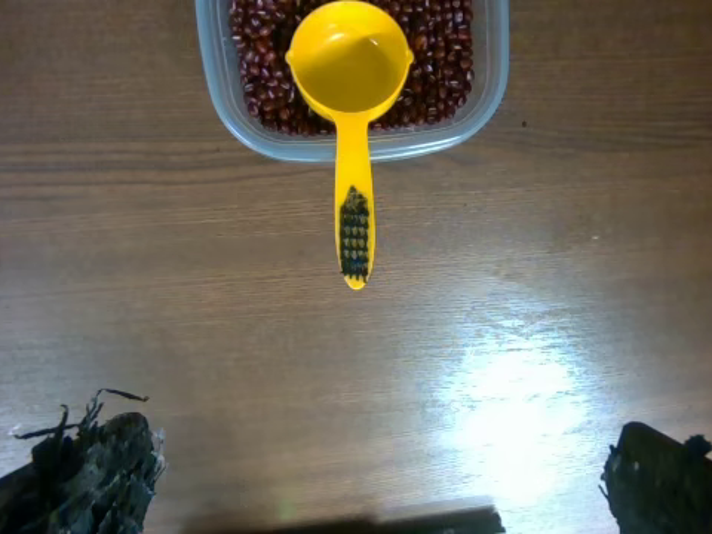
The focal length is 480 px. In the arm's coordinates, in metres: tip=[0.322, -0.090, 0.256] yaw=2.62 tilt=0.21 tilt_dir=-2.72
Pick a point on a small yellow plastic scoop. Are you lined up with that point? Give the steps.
Small yellow plastic scoop: at (350, 57)
Going straight down, the gripper lands at: (350, 250)
Offset right in the image ≈ 0.004 m
Offset up in the image ≈ 0.103 m
Image right, in the arm's axes = (cos(yaw), sin(yaw)) = (cos(2.62), sin(2.62)) = (-0.867, 0.498)
Image up, in the arm's axes = (-sin(yaw), cos(yaw)) = (-0.498, -0.867)
Move = offset right · image right + offset up · image up = 0.004 · (-0.867, 0.498) + 0.103 · (-0.498, -0.867) = (-0.055, -0.087) m
Goal = tip + move = (0.322, -0.090) + (-0.055, -0.087) = (0.267, -0.177) m
Length of the move = √((-0.055)² + (-0.087)²) = 0.103 m
Lined up (within 0.02 m)? 0.103 ≥ 0.02, so no
